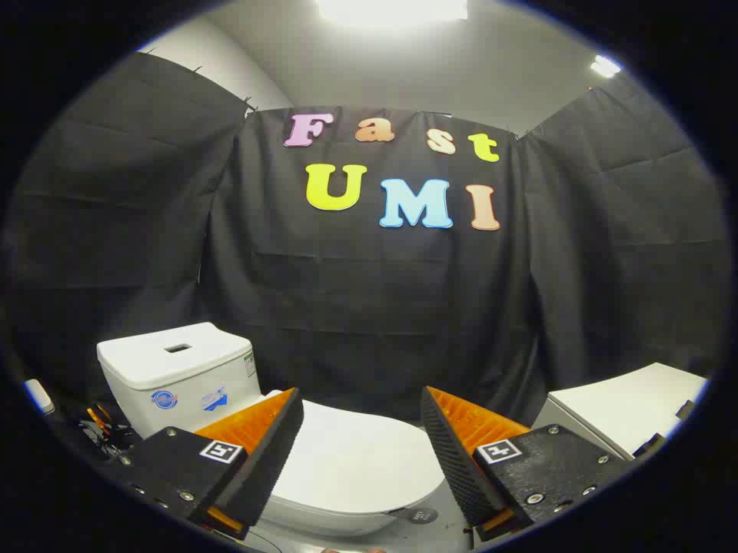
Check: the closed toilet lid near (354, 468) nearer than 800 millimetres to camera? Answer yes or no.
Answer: yes
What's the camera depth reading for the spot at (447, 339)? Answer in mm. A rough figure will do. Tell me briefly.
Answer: Roughly 1139 millimetres.
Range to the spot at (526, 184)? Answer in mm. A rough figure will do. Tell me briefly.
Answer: 1129 millimetres from the camera.
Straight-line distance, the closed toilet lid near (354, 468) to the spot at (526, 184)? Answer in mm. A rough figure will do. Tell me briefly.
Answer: It's about 1568 millimetres.
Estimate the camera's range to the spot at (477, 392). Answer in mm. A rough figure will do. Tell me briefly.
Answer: 1141 millimetres, roughly.
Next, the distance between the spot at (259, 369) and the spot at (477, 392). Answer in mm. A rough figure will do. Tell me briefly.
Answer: It's about 1156 millimetres.
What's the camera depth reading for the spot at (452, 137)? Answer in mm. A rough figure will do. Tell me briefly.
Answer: Roughly 1228 millimetres.
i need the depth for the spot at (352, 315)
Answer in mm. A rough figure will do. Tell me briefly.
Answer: 1128 millimetres.
